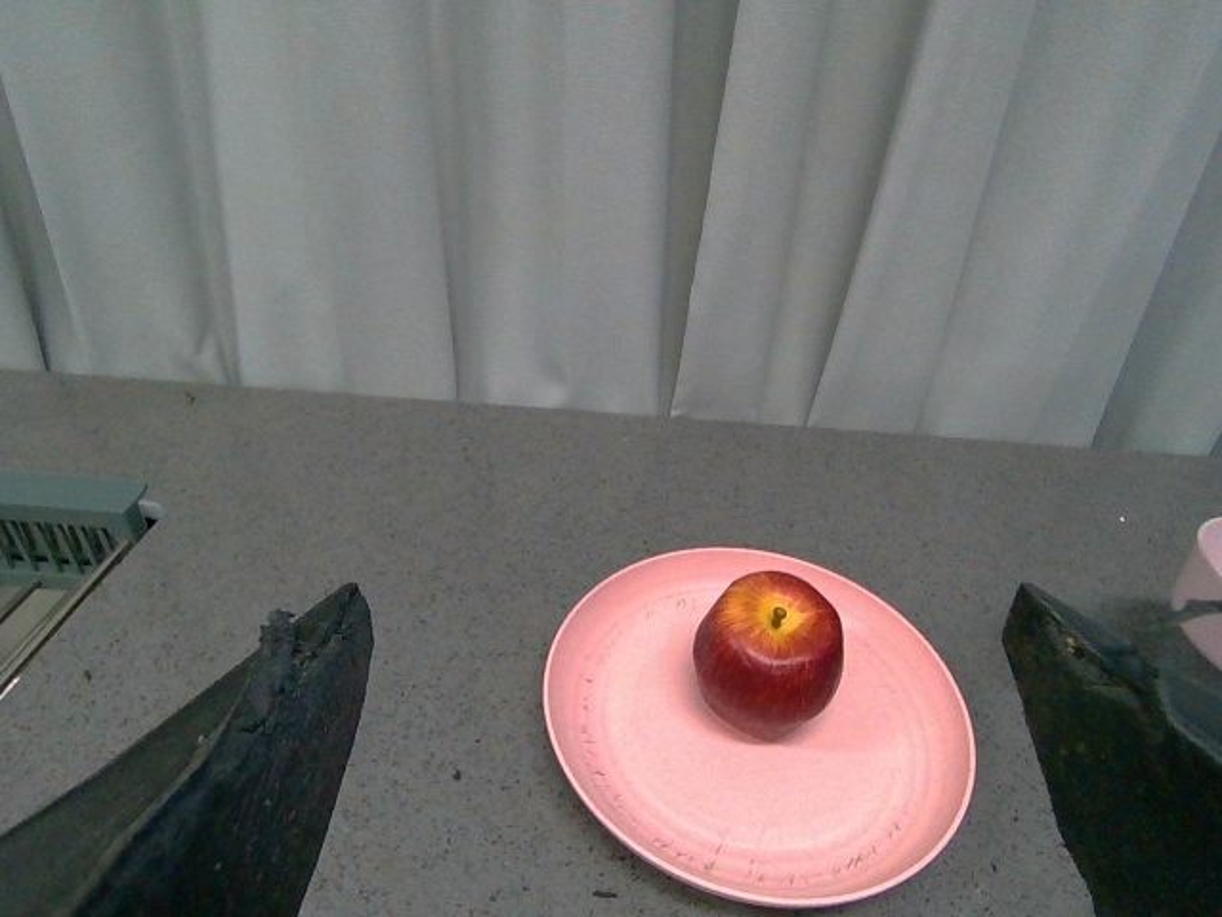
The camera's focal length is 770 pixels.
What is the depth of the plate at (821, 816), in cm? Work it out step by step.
Real size ~ 22.4 cm
Edges: (561, 628), (958, 827)
Apparent size = sqrt((958 - 561)**2 + (827 - 628)**2) = 444 px
Distance from the camera = focal length * real size / apparent size = 770 * 22.4 / 444 = 38.8 cm
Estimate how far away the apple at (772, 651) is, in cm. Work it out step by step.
Real size ~ 8.3 cm
Edges: (720, 717), (819, 593)
Apparent size = sqrt((819 - 720)**2 + (717 - 593)**2) = 159 px
Distance from the camera = focal length * real size / apparent size = 770 * 8.3 / 159 = 40.2 cm
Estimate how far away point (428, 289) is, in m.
0.66
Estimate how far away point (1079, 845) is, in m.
0.09
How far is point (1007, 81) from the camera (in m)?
0.54
